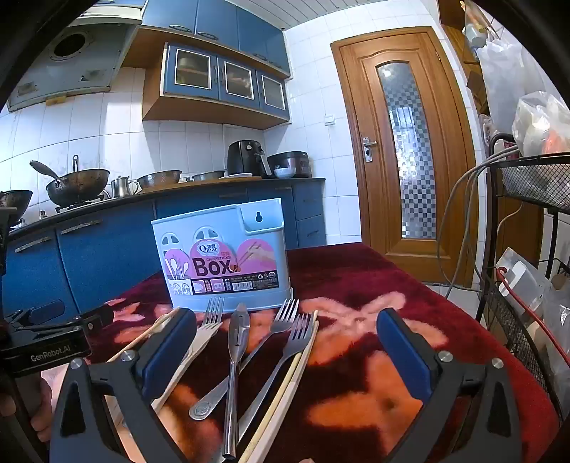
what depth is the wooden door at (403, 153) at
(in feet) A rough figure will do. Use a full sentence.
The wooden door at (403, 153) is at a depth of 4 ft.

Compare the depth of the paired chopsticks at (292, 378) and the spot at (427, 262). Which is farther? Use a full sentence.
Of the paired chopsticks at (292, 378) and the spot at (427, 262), the one farther from the camera is the spot at (427, 262).

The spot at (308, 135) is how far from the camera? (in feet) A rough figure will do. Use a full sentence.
The spot at (308, 135) lies at roughly 5 ft from the camera.

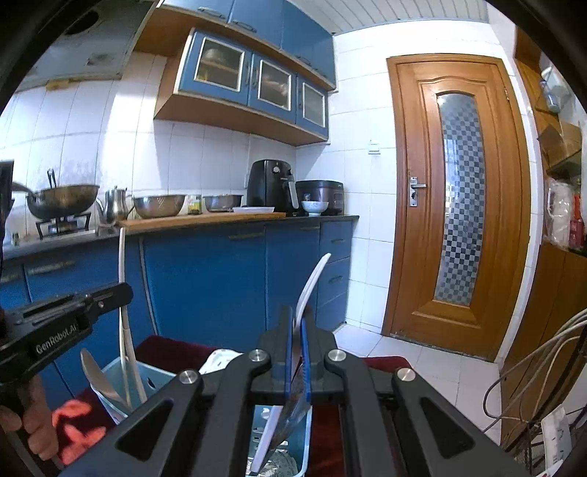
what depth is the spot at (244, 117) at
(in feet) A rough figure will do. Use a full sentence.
The spot at (244, 117) is at a depth of 3 ft.

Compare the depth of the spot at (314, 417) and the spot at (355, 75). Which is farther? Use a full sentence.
Of the spot at (314, 417) and the spot at (355, 75), the one farther from the camera is the spot at (355, 75).

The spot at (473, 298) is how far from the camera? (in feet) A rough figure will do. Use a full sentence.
The spot at (473, 298) lies at roughly 3 ft from the camera.

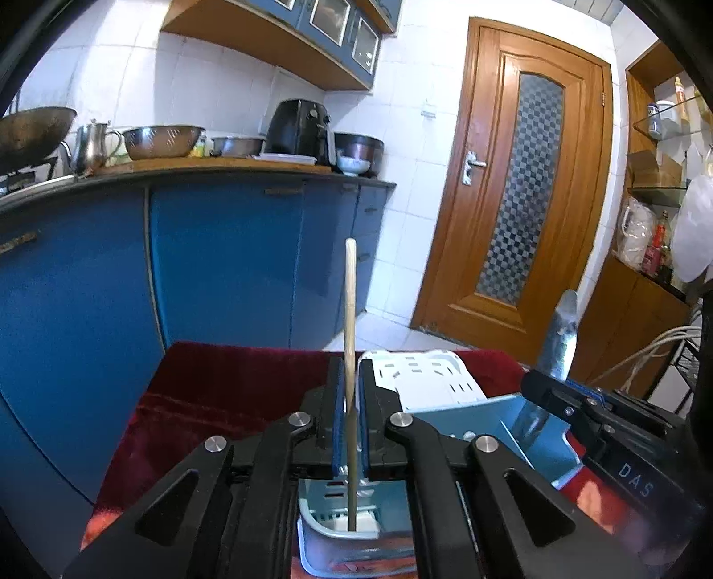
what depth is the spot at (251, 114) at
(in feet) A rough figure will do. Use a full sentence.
The spot at (251, 114) is at a depth of 3 ft.

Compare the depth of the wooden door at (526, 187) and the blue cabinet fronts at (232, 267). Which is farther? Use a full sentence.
Of the wooden door at (526, 187) and the blue cabinet fronts at (232, 267), the one farther from the camera is the wooden door.

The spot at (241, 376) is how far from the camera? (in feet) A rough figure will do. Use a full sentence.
The spot at (241, 376) lies at roughly 1 ft from the camera.

